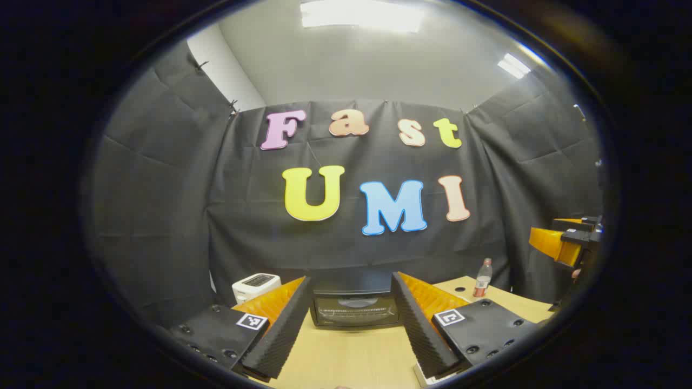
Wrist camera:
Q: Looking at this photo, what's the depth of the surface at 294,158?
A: Maybe 1.007 m.
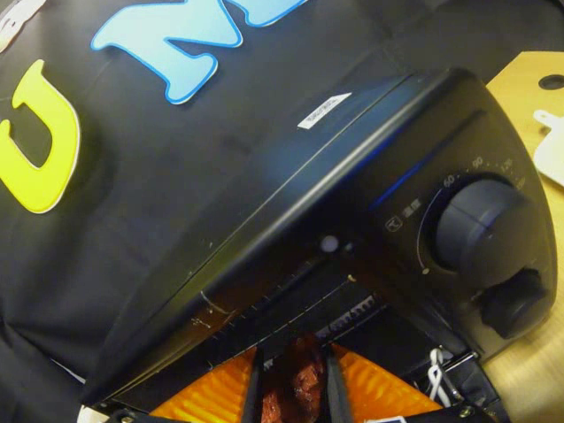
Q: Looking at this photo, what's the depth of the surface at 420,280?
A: Maybe 0.091 m.
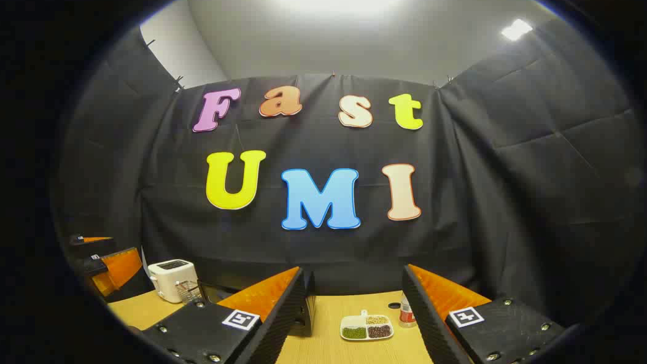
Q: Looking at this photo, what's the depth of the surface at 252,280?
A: Maybe 0.774 m.
